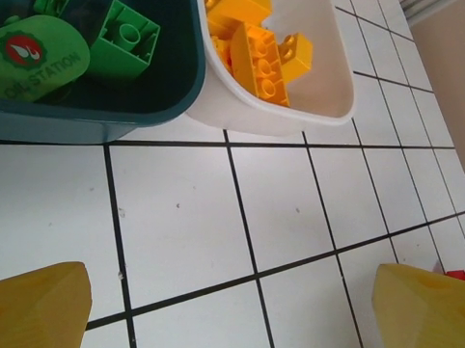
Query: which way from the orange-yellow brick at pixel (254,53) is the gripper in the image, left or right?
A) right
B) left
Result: B
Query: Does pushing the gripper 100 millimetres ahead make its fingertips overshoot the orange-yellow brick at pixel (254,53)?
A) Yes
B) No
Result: B
